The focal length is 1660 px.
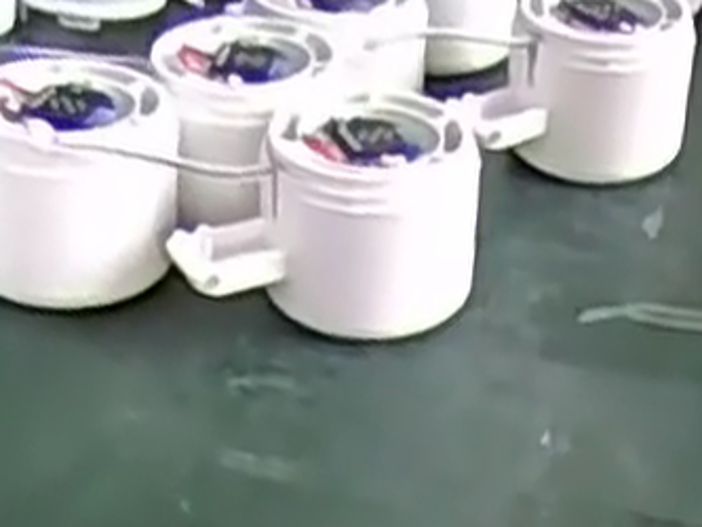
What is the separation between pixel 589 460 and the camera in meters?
0.402

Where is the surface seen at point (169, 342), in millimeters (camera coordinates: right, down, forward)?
(-48, 21, 449)

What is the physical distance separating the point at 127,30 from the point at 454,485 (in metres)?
0.280

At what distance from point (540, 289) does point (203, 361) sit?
99 millimetres

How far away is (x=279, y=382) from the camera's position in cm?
43.3

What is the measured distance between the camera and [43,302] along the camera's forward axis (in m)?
0.464

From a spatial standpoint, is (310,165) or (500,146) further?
(500,146)

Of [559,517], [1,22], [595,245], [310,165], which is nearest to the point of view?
[559,517]

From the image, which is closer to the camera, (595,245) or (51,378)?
(51,378)

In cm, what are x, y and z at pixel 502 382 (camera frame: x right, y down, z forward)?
(3.9, 3.1, 43.0)

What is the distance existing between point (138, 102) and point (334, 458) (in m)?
0.117

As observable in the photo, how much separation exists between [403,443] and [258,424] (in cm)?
3.7

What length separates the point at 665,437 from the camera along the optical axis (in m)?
0.411

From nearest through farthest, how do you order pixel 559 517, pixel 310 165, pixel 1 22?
pixel 559 517, pixel 310 165, pixel 1 22

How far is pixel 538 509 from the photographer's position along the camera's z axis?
1.274ft

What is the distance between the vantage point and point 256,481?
1.312ft

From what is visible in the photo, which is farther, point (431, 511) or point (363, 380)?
point (363, 380)

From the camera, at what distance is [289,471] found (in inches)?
15.86

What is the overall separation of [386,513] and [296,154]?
10.1cm

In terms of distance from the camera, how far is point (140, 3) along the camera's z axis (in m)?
0.624

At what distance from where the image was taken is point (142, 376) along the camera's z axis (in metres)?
0.438

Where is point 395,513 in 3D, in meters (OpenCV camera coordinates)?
(0.010, 0.059, 0.387)

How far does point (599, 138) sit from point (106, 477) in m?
0.209
